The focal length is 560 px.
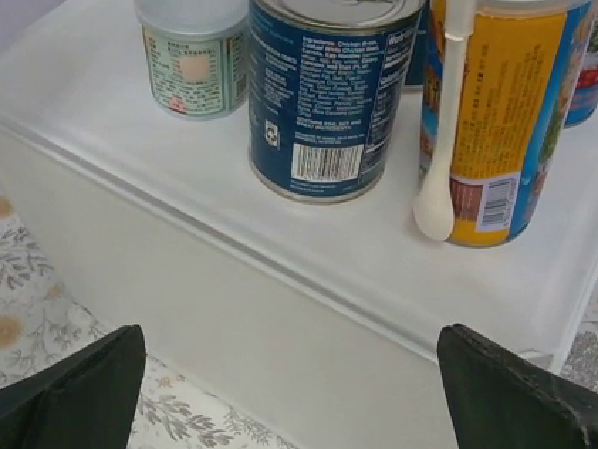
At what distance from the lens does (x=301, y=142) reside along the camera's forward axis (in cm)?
29.0

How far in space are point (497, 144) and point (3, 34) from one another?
0.785 meters

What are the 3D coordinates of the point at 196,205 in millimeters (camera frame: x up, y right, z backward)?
(10, -57, -312)

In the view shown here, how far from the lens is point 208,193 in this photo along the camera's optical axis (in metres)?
0.320

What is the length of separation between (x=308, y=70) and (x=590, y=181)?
0.597 feet

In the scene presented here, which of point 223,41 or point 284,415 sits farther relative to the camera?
point 284,415

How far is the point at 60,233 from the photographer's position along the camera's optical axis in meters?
0.436

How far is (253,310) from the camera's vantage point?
33.6cm

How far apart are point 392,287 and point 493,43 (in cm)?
12.3

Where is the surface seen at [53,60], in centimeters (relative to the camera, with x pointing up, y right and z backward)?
(11.2, -16.8, -38.5)

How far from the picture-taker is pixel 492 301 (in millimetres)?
277

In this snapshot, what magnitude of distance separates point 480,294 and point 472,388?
0.172 m

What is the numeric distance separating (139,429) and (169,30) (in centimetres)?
38.8

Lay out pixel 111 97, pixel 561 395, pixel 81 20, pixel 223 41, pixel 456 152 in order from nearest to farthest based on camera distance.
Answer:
1. pixel 561 395
2. pixel 456 152
3. pixel 223 41
4. pixel 111 97
5. pixel 81 20

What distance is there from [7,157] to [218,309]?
178 millimetres

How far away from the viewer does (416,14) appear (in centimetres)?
25.7

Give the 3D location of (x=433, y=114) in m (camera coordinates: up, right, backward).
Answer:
(0.051, 0.063, -0.262)

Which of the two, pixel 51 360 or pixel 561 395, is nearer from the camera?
pixel 561 395

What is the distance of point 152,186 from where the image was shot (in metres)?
0.319

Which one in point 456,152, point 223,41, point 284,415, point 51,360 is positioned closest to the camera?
point 456,152

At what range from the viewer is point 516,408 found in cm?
9.5

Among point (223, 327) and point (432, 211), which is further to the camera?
point (223, 327)

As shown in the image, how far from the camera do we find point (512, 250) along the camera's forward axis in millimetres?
299
